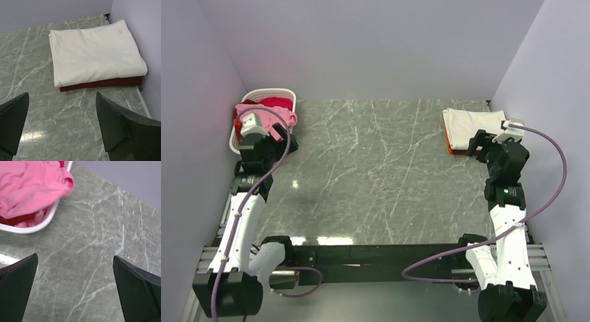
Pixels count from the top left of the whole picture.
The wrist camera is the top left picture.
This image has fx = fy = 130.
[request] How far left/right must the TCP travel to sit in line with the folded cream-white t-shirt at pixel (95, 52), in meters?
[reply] right 0.094 meters
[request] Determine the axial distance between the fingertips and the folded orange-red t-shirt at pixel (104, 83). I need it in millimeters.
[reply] 161 millimeters
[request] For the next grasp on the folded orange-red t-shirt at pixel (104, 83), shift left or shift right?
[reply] right
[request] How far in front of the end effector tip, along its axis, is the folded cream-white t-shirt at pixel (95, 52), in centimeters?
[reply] 24.6 centimeters
